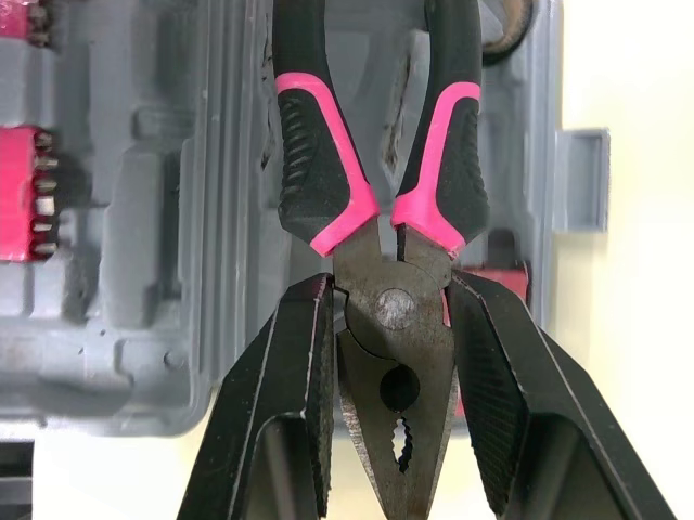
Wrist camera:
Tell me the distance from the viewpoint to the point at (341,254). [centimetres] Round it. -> ~9 centimetres
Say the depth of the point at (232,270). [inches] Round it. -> ~6 inches
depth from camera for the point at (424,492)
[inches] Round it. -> ~3 inches
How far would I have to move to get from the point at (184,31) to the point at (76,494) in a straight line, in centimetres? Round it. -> ~18 centimetres
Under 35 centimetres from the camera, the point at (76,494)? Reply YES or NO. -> YES
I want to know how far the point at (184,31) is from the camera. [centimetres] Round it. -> ~15 centimetres
